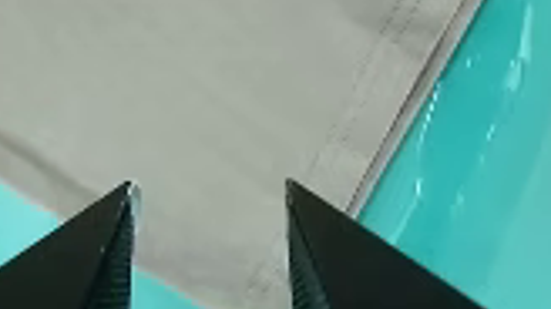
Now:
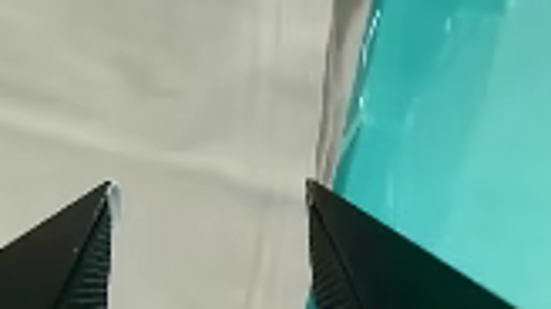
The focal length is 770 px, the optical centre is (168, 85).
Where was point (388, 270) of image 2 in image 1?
on the gripper
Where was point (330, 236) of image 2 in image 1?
on the gripper
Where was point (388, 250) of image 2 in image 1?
on the gripper
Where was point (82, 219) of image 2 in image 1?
on the gripper
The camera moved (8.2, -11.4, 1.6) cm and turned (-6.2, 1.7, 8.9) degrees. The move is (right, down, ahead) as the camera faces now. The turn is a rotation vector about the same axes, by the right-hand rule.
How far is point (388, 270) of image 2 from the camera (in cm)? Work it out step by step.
Same point in image 1: it moves with the camera, so can't triangulate
Estimated depth: about 12.0 cm
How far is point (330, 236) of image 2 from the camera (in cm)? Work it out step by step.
Same point in image 1: it moves with the camera, so can't triangulate
Estimated depth: about 14.0 cm
